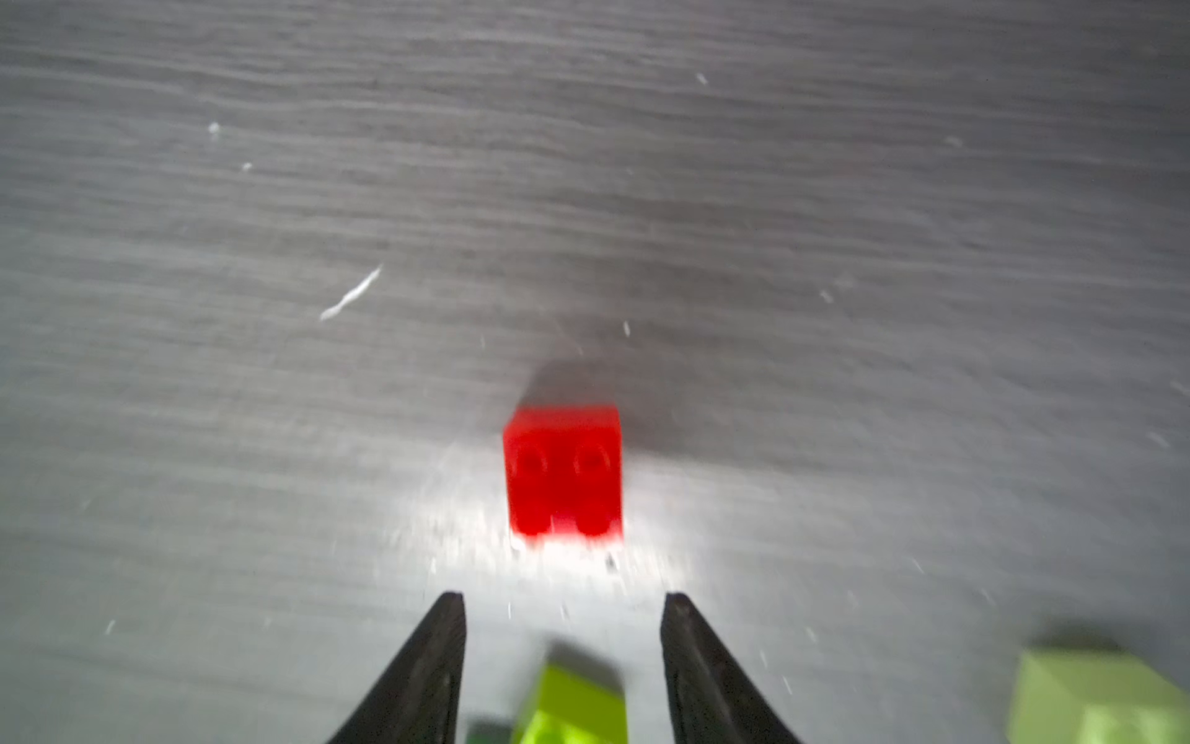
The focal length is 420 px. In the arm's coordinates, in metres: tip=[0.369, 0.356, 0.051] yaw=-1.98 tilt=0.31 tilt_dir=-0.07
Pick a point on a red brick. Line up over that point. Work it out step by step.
Red brick: pixel (563, 473)
Spot straight below the gripper: (591, 517)
Error right in the image ~ -0.006 m
Error up in the image ~ 0.022 m
Image right, in the arm's axes = (cos(yaw), sin(yaw)) = (cos(-1.98), sin(-1.98)) = (-0.398, -0.917)
Image up, in the arm's axes = (-sin(yaw), cos(yaw)) = (0.917, -0.398)
Move = error right * image right + error up * image up = -0.006 * (-0.398, -0.917) + 0.022 * (0.917, -0.398) = (0.023, -0.003) m
New position = tip + move = (0.369, 0.356) + (0.023, -0.003) = (0.392, 0.353) m
Distance to move = sqrt(0.023**2 + (-0.003)**2) = 0.023 m
Lined up to begin with (within 0.02 m)? 0.023 >= 0.02, so no
